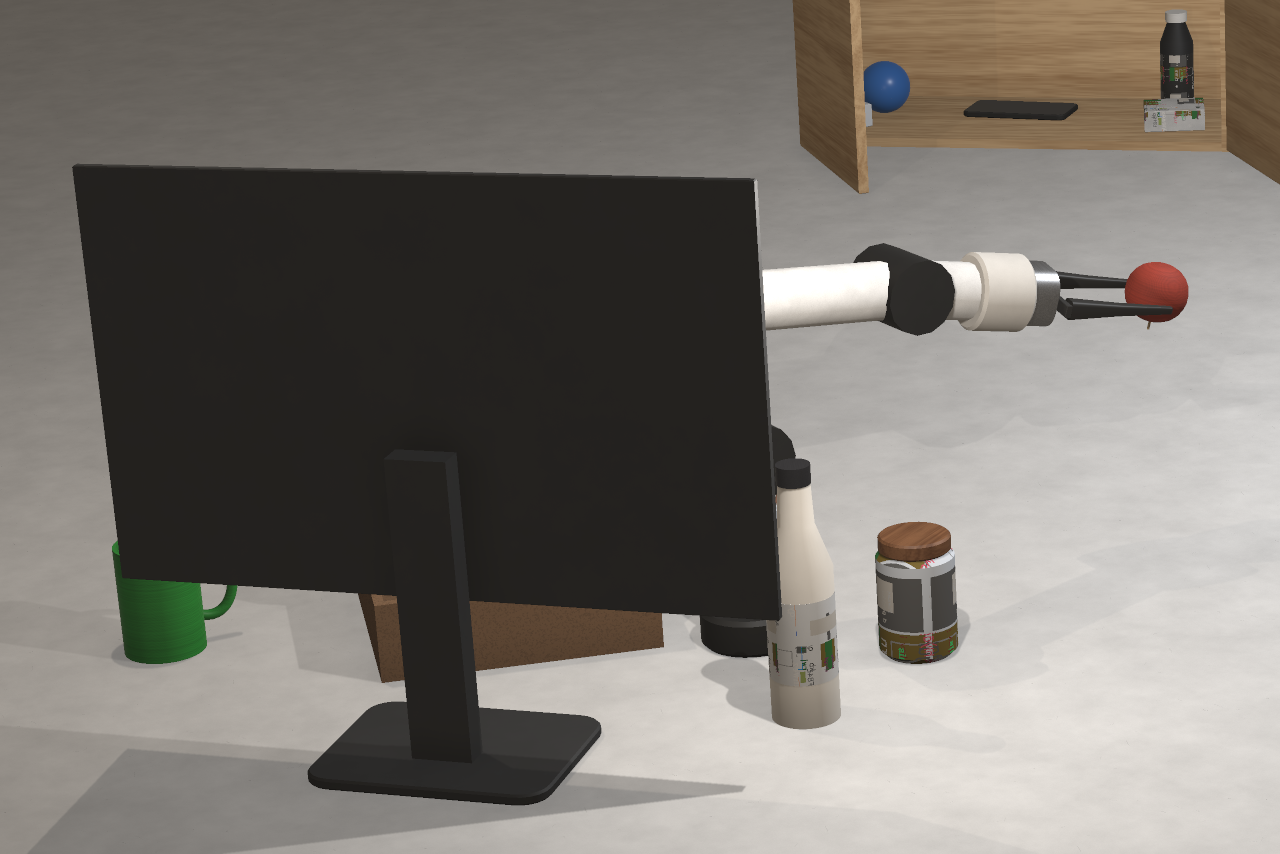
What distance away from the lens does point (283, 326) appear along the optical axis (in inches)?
114.36

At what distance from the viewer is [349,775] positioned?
9.662 feet

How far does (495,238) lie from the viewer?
9.234 feet

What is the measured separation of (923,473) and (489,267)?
0.893 m

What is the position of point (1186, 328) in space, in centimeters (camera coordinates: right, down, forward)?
(62.7, -11.3, 400.5)

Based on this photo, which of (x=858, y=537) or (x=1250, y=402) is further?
(x=1250, y=402)

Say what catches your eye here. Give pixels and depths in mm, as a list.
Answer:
- monitor (438, 416): 2884 mm
- bottle (803, 611): 2963 mm

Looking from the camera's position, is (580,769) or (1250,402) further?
(1250,402)

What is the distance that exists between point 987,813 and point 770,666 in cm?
27.3

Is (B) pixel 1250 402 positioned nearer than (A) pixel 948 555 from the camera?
No

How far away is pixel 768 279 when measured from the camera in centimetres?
310.1

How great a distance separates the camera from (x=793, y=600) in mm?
2961

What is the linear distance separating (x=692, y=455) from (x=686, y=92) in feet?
8.297

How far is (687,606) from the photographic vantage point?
9.403 ft

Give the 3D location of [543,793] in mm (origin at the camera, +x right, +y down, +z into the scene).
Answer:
(-80, 303, 2891)

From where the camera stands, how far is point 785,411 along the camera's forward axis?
381.7cm

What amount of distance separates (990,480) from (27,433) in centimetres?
110.6

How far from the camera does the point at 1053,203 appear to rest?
4.554 meters
